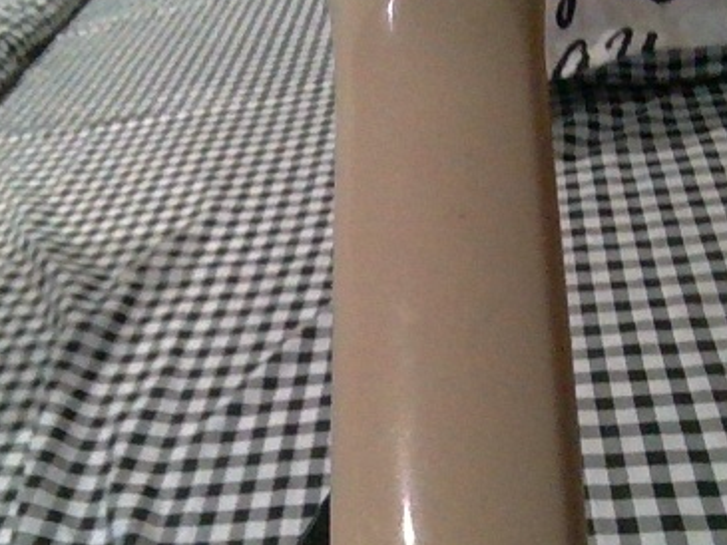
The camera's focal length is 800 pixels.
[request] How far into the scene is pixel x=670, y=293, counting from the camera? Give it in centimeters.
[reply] 51.2 centimeters
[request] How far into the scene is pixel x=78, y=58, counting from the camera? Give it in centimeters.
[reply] 114.5 centimeters
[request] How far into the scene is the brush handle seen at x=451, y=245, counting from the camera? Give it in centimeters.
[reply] 7.8 centimeters
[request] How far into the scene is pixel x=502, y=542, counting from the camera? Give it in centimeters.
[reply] 6.8 centimeters
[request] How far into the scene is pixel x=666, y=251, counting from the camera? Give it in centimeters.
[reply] 54.4 centimeters
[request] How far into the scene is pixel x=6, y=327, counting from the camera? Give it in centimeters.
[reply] 66.5 centimeters
